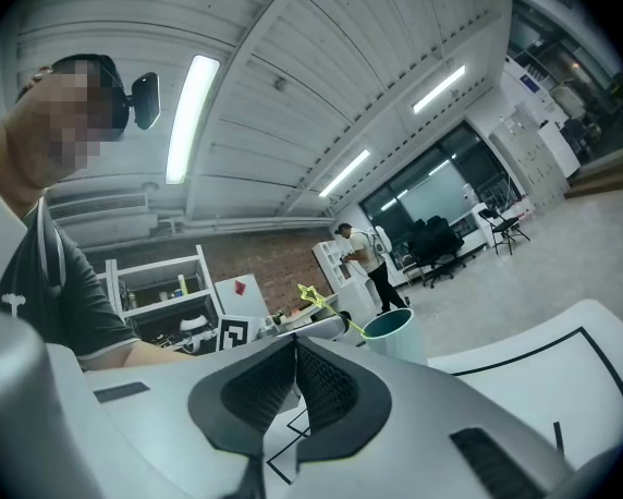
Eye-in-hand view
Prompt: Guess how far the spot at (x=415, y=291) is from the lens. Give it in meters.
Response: 3.06

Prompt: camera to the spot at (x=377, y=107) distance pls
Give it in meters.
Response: 1.97

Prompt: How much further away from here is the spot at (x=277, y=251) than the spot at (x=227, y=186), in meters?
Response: 1.12

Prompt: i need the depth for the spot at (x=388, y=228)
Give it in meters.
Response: 4.37

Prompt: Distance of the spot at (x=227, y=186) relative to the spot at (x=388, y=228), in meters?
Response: 4.04

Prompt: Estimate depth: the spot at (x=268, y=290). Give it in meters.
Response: 2.85

